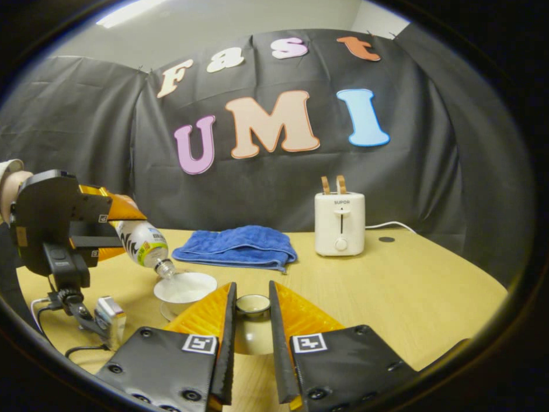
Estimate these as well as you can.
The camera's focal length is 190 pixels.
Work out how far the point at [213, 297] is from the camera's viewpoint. 112 millimeters.
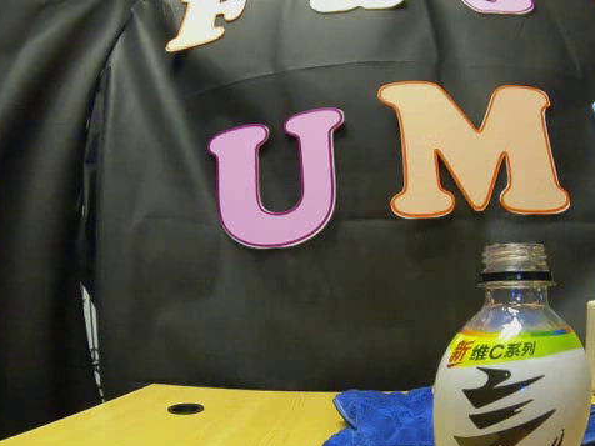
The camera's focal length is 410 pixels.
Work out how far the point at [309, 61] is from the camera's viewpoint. 844 millimeters.
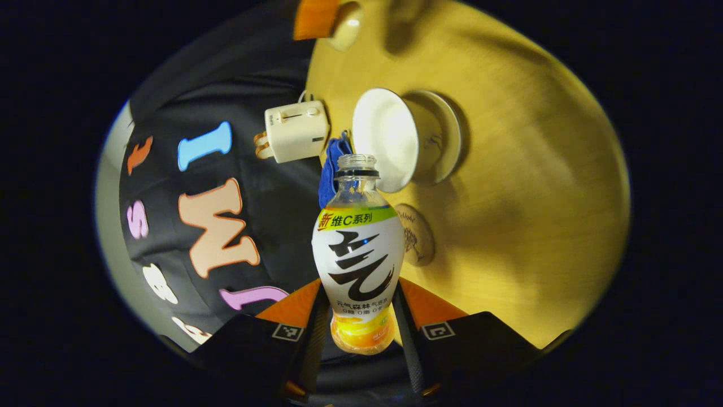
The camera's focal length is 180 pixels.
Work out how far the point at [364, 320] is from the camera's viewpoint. 103 millimeters.
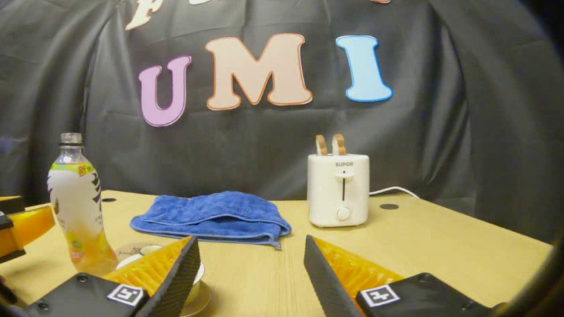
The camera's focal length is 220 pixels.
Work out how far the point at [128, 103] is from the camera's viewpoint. 761 millimeters.
